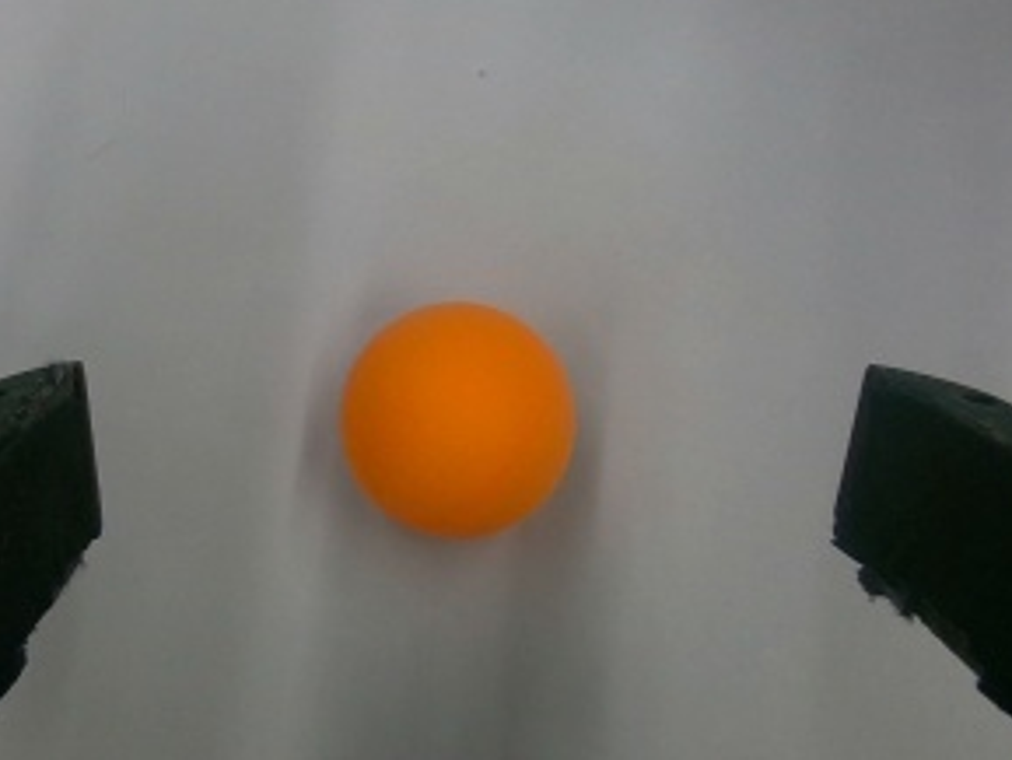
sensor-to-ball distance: 0.116 meters
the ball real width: 0.038 meters
